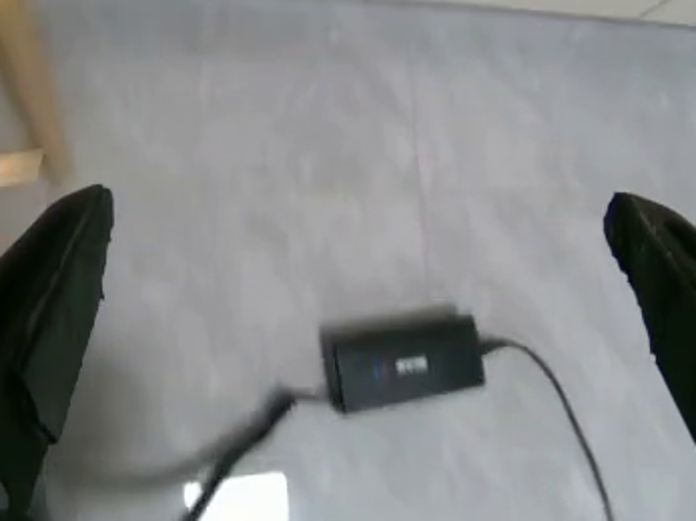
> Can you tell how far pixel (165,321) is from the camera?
79.4 cm from the camera.
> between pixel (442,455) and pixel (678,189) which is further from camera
Farther: pixel (678,189)
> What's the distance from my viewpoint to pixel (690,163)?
109.6 cm, roughly.
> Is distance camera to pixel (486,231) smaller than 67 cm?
nope
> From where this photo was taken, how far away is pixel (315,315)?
Somewhere near 85.4 cm.
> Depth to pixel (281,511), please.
It's roughly 82.0 cm from the lens.
